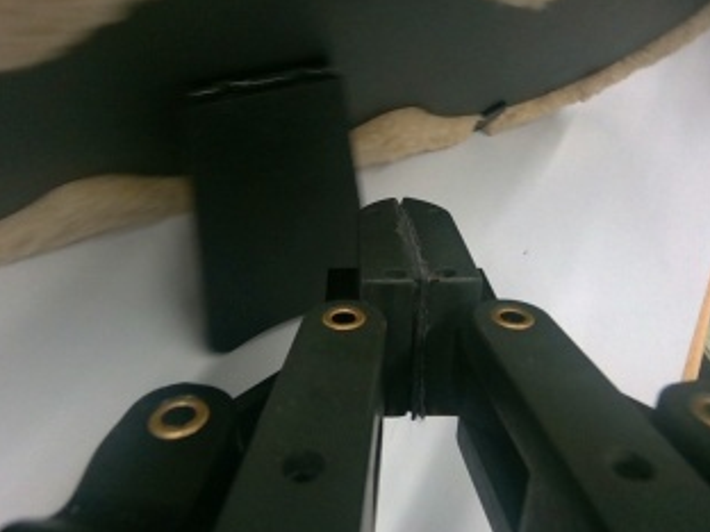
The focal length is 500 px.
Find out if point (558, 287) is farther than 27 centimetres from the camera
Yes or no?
No.

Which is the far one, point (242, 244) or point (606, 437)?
Point (242, 244).

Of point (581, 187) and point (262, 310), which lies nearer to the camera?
Point (262, 310).

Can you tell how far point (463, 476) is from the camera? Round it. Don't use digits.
Fourteen centimetres.

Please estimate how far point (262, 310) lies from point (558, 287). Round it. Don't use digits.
Ten centimetres.

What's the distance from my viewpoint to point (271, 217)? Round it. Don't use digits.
Thirteen centimetres.

